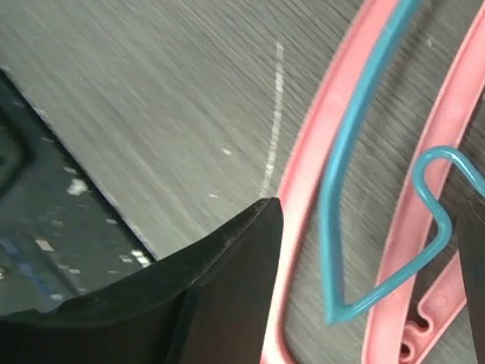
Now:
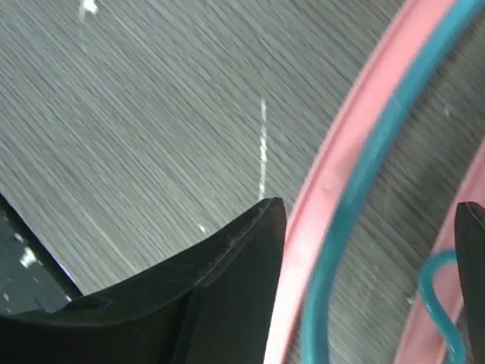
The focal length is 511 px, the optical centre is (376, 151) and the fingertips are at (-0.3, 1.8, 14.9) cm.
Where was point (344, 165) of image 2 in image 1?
[345, 88]
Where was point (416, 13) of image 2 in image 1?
out of view
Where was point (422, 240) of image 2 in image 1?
[409, 149]
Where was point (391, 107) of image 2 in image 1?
[382, 39]
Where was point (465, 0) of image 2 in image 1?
out of view
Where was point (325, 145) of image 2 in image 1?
[329, 74]
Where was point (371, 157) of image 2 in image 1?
[368, 79]
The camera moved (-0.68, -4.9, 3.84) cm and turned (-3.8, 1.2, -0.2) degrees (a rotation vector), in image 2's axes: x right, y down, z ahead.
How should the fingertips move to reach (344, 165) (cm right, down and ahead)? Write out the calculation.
In image 1: (345, 88)
Lens distortion: small
Without the rotation = (345, 88) rotated by (3.8, -1.2, 0.2) degrees = (334, 53)
Disparity in y = 53 - 165 = -112 px
Pixels from centre = 53 - 151 = -98 px
Depth = (focal length · move down - pixels from centre · move ahead) / disparity = (511 · (-4.9) - (-98) · 3.84) / (-112) = (-2503.9 - (-376.32)) / (-112) = -2127.58 / (-112) = 19.0 cm
Right of the camera = (x - centre x) · depth / focal length = (344 - 376) · 19.0 / 511 = -1.2 cm
Down from the camera = (y - centre y) · depth / focal length = (165 - 151) · 19.0 / 511 = 0.5 cm
From the fingertips = (right, down, depth) - fingertips = (-1.2, 0.5, 19.0) - (-0.3, 1.8, 14.9) = (-0.9, -1.3, 4.1) cm
Would closing now pinch that exact spot? no
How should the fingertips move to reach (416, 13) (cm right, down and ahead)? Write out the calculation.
In image 1: out of view, so can't triangulate
Estimated depth ≈ 18.1 cm
Right of the camera = (x - centre x) · depth / focal length = (416 - 376) · 18.1 / 511 = 1.4 cm
Down from the camera = (y - centre y) · depth / focal length = (13 - 151) · 18.1 / 511 = -4.9 cm
From the fingertips = (right, down, depth) - fingertips = (1.4, -4.9, 18.1) - (-0.3, 1.8, 14.9) = (1.7, -6.7, 3.2) cm
Would closing now pinch that exact spot? no
